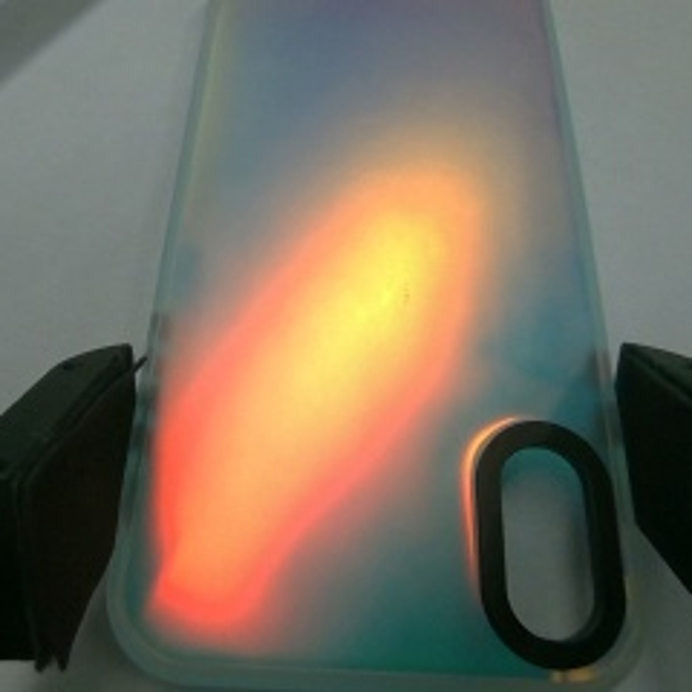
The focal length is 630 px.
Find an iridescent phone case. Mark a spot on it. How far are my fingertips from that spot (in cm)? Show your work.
Where the fingertips would meet: pixel (360, 387), depth: about 11.4 cm
Iridescent phone case: pixel (376, 379), depth: about 9.3 cm
Forward = object depth - fingertip depth = 9.3 - 11.4 = -2.1 cm
Right of the fingertips: about 0.1 cm
Down from the fingertips: about -0.3 cm
Distance = sqrt(forward^2 + right^2 + down^2) = sqrt((-2.1)^2 + 0.1^2 + (-0.3)^2) = 2.1 cm
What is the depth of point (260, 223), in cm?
11.1
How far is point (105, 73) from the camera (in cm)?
14.0
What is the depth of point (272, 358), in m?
0.094
